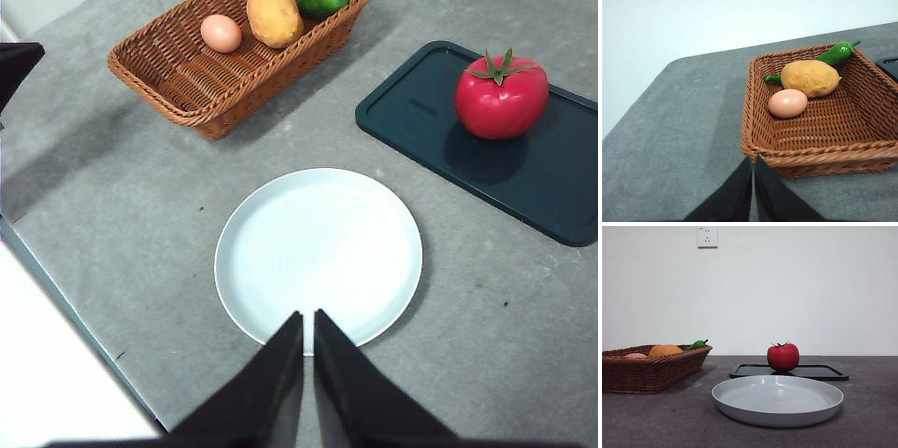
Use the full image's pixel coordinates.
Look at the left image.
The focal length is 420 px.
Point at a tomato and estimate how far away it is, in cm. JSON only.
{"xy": [502, 96], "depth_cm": 37.6}
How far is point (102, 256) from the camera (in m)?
0.427
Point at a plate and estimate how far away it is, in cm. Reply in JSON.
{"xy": [318, 253], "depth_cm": 39.0}
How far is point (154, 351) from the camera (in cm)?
36.6
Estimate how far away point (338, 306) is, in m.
0.360
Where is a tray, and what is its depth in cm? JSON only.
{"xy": [523, 178], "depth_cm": 39.7}
